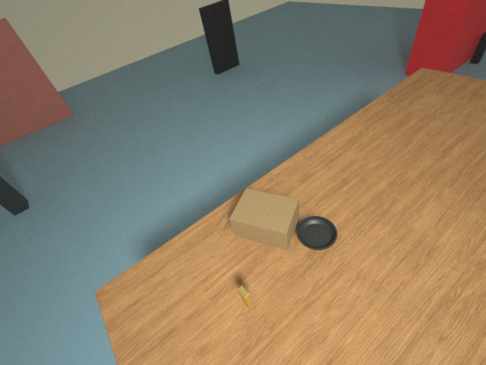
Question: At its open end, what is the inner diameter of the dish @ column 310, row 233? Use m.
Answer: 0.089 meters

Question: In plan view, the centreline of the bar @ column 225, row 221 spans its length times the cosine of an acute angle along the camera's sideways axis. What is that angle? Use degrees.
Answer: 66°

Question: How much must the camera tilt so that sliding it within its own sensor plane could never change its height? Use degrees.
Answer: 46°

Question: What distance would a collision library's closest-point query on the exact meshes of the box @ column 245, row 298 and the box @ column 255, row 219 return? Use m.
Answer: 0.138 meters

